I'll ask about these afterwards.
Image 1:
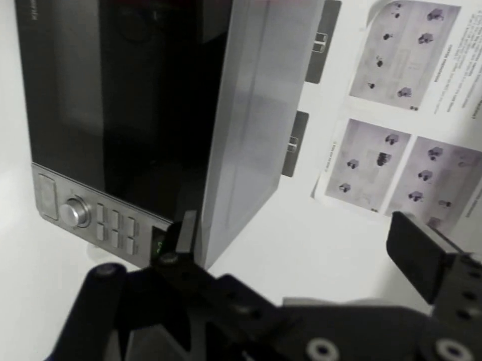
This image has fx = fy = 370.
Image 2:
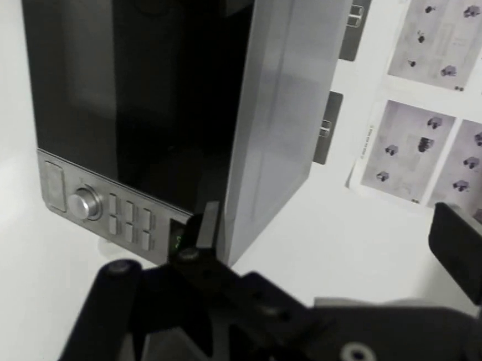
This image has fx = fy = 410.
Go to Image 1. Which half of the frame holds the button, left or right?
left

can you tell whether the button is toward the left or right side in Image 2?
left

